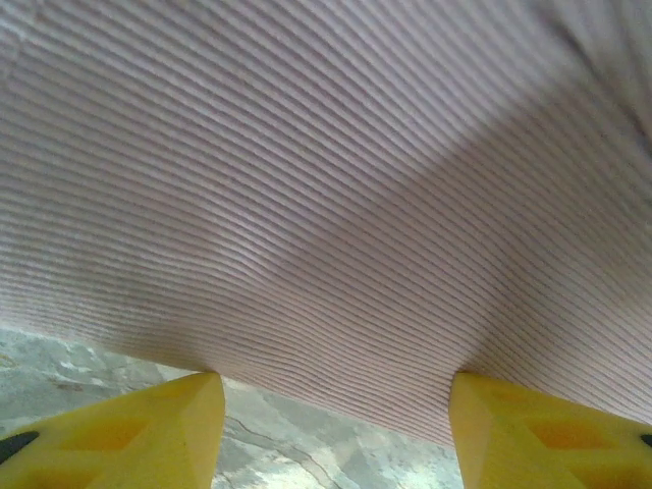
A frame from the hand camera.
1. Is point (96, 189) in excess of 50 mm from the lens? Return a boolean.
True
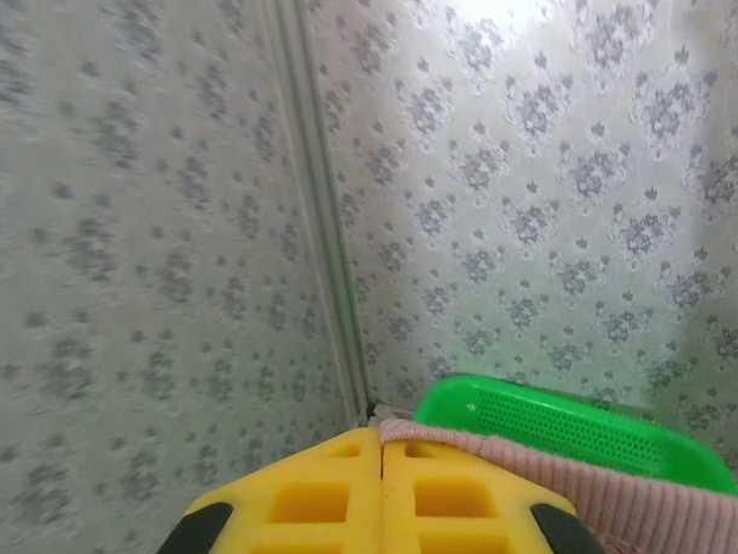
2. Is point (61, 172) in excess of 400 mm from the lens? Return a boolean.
False
